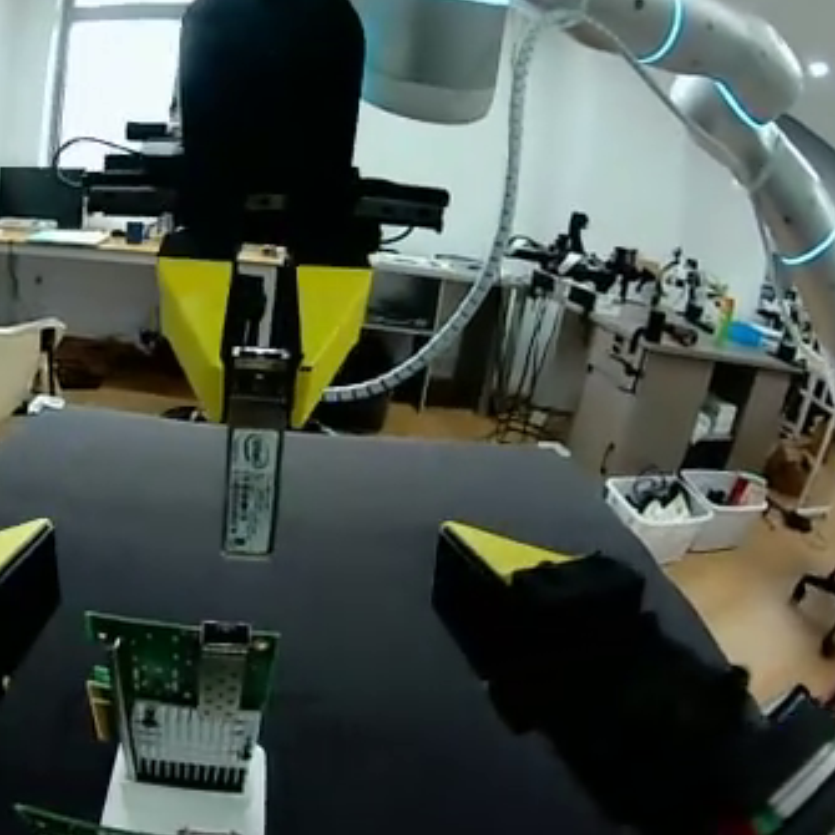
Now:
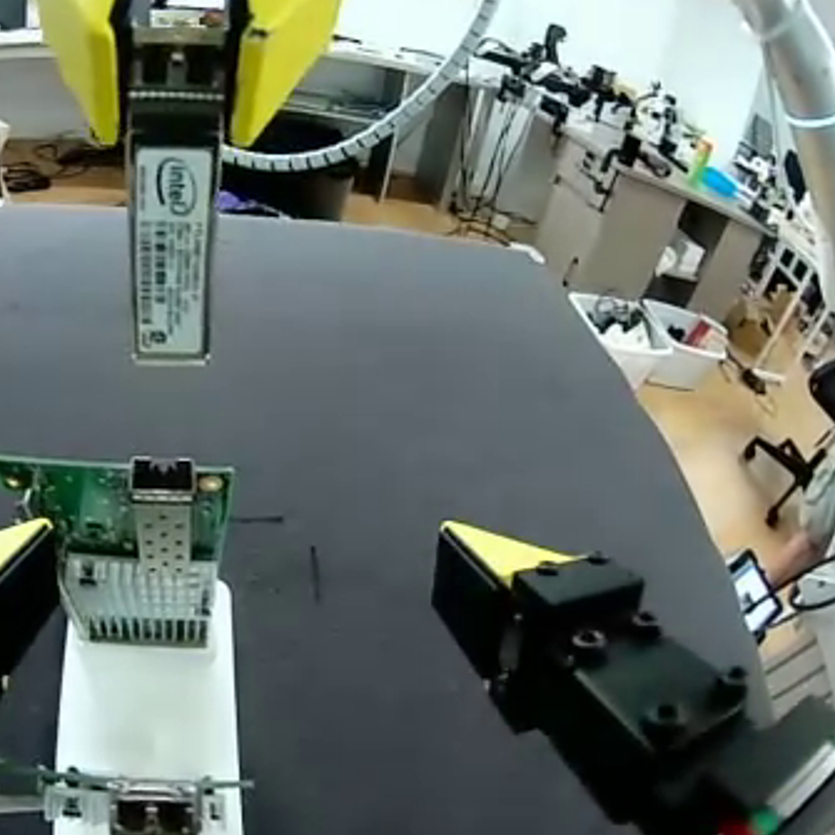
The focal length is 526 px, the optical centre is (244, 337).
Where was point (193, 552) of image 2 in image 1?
[242, 701]
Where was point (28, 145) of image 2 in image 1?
[79, 344]
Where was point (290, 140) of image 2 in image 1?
hidden
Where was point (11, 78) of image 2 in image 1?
[65, 276]
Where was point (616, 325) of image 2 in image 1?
[655, 502]
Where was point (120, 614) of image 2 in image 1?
[171, 757]
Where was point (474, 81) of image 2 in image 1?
[507, 280]
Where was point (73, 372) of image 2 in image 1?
[130, 563]
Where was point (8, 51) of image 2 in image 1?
[65, 250]
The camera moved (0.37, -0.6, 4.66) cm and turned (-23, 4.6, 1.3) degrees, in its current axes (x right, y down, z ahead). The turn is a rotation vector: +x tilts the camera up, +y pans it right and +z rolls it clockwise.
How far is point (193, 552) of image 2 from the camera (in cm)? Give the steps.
Same point in image 1: (242, 701)
Lens distortion: too large to triangulate
Depth: about 15.1 cm
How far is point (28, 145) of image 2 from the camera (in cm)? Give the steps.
Same point in image 1: (79, 344)
Lens distortion: too large to triangulate
Depth: about 271.2 cm
